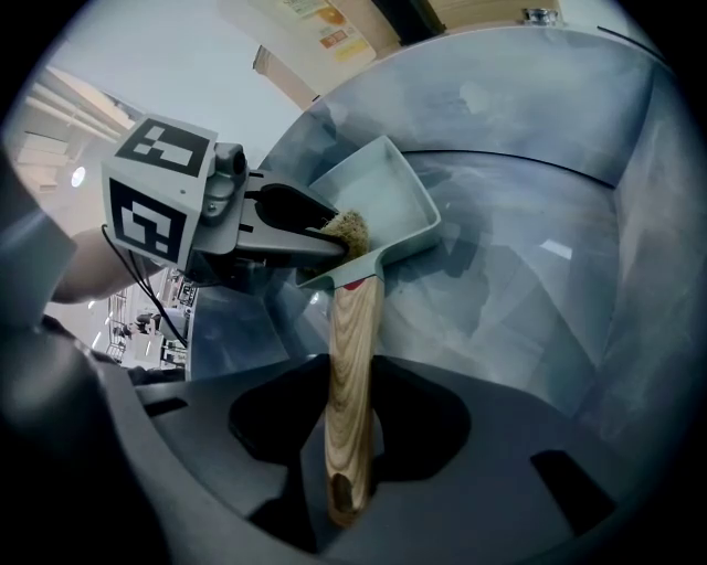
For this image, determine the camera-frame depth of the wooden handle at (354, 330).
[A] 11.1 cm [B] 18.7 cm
A

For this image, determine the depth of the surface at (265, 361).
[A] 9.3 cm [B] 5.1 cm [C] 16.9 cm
C

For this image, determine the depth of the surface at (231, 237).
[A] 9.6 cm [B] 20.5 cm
A

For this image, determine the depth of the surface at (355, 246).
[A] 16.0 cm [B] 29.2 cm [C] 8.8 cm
A

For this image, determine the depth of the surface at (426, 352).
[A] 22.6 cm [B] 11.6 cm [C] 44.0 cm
B

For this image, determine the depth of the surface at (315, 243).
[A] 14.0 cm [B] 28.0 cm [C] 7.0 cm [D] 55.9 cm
A

